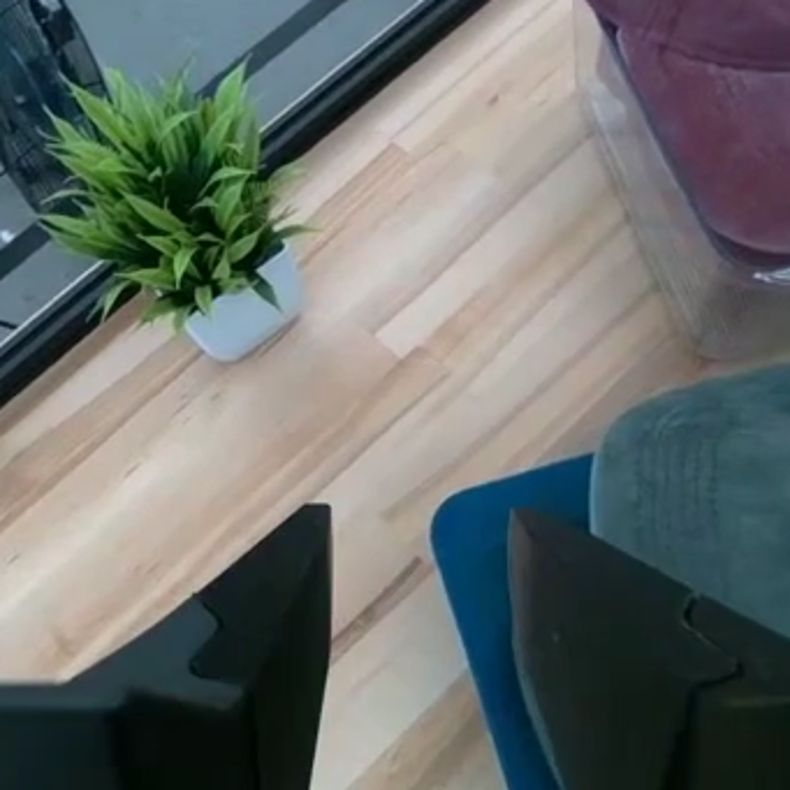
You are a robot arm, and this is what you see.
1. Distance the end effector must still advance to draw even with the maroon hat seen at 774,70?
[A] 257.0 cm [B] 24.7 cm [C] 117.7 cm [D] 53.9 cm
B
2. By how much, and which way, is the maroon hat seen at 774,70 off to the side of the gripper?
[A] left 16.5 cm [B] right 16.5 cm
B
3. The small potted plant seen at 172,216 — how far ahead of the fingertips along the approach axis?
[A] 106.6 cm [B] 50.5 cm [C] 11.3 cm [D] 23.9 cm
D
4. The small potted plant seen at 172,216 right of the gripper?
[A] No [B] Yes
A
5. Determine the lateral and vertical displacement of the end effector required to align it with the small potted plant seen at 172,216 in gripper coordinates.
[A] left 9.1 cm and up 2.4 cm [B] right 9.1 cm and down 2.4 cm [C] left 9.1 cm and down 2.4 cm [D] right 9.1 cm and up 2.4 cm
A
